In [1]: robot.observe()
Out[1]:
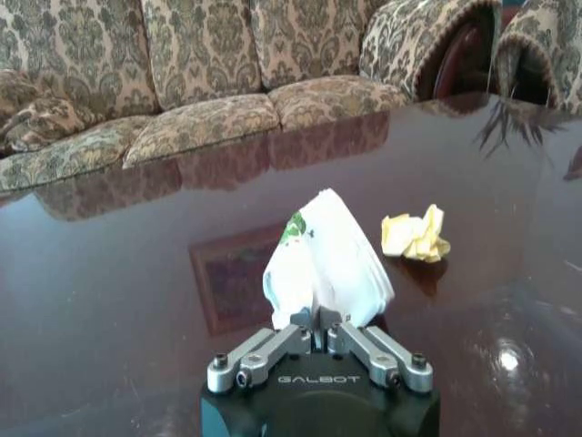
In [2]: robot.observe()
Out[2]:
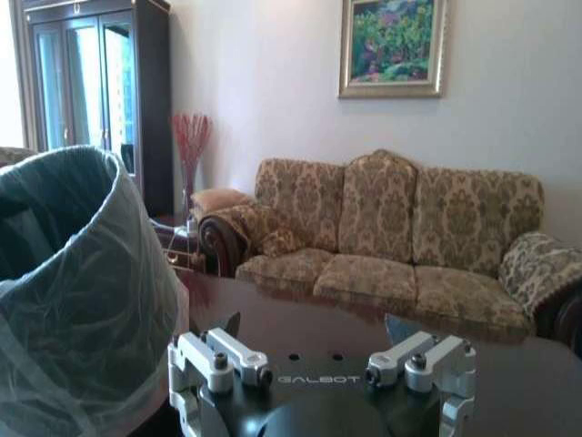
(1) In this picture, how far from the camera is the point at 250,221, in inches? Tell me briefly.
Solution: Close to 83.0 inches.
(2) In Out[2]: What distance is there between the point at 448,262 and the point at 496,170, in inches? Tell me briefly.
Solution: Estimated: 22.2 inches.
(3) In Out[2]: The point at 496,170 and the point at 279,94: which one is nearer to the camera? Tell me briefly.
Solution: The point at 496,170 is closest.
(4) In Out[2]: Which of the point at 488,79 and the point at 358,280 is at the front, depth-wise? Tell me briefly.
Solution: That's the point at 358,280.
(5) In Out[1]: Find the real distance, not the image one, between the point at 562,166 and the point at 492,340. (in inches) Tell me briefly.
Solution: Roughly 13.5 inches.
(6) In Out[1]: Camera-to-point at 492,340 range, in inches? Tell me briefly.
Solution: Somewhere near 9.8 inches.
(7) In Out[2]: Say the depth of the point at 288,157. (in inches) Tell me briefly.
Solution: Maybe 108.7 inches.
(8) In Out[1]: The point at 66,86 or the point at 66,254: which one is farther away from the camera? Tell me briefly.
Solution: Farther: the point at 66,86
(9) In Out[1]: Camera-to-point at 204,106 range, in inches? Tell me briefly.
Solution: Close to 52.2 inches.
